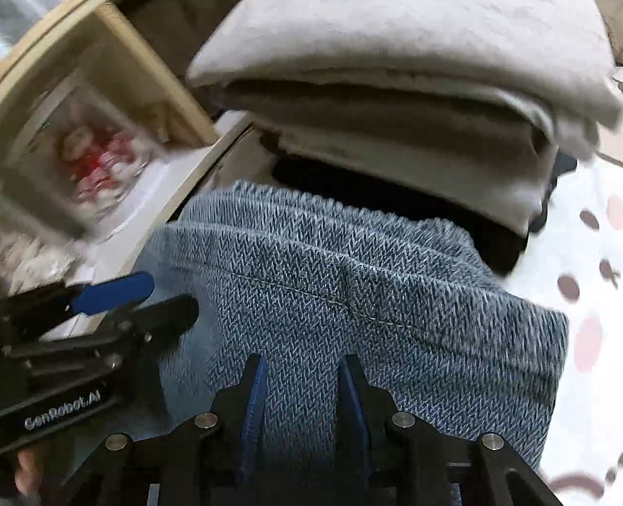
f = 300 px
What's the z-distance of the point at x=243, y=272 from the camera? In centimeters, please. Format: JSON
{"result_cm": 14.4}
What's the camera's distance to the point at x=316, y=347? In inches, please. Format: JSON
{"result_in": 4.9}
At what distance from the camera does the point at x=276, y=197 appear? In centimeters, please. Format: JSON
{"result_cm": 17.3}
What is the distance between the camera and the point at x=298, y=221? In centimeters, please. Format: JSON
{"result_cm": 15.4}
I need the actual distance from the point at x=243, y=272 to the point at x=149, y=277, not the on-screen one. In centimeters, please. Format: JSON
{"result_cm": 8.1}
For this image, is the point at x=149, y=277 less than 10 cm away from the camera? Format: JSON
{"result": false}
